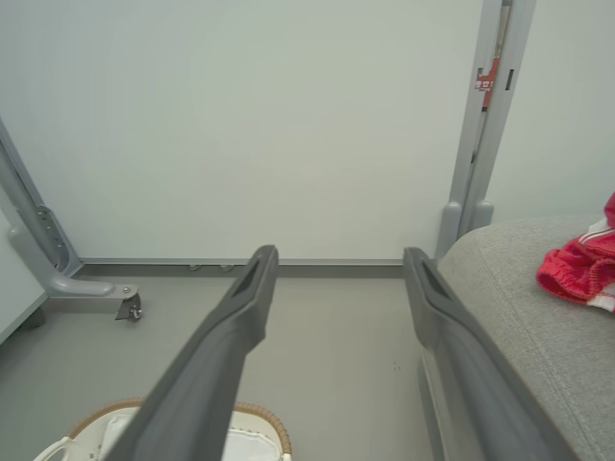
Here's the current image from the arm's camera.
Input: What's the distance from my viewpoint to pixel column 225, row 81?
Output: 58.6 cm.
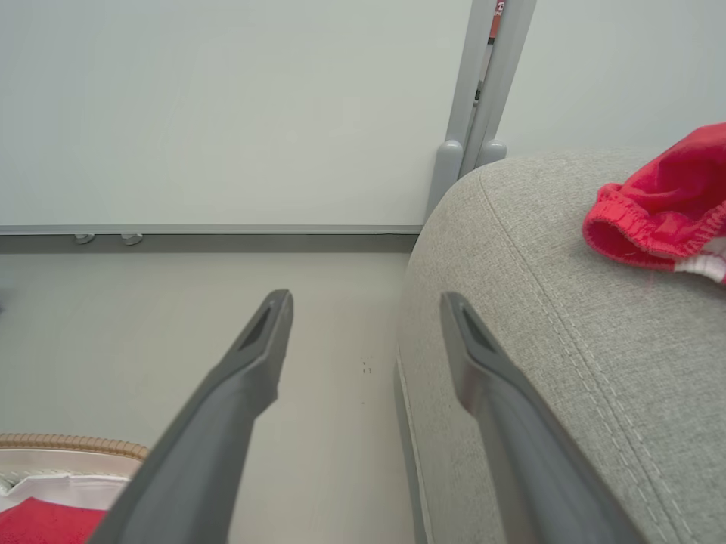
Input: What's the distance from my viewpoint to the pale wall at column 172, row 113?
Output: 50.4 cm.
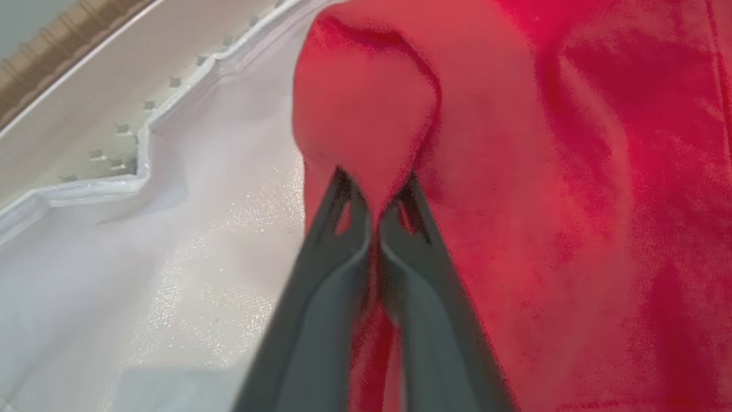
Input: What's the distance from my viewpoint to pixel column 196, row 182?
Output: 21.4 cm.
